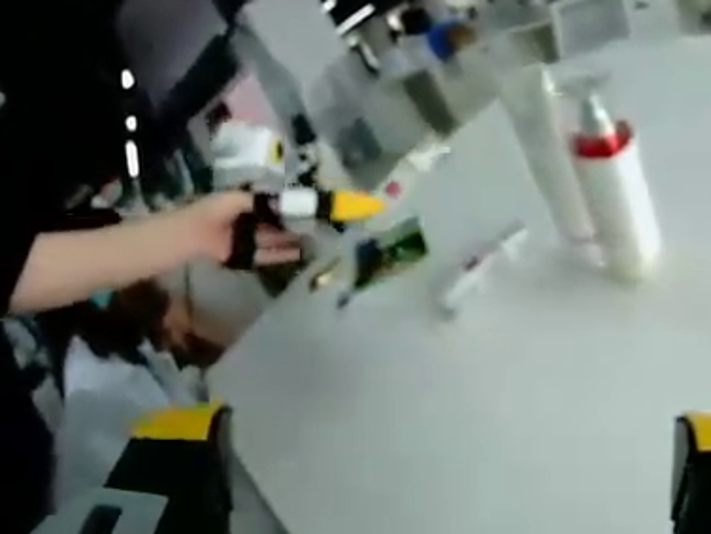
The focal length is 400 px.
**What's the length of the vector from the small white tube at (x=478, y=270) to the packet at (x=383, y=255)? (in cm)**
21.7 centimetres

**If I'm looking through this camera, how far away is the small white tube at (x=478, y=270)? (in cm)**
37.4 centimetres

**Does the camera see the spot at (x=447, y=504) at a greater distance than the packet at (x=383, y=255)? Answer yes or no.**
no

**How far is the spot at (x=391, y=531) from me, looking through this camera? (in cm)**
24.0 centimetres

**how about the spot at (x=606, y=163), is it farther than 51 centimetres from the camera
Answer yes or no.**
no

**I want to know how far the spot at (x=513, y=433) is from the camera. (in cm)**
24.6 centimetres

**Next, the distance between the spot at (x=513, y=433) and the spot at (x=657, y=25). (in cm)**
236.8 centimetres

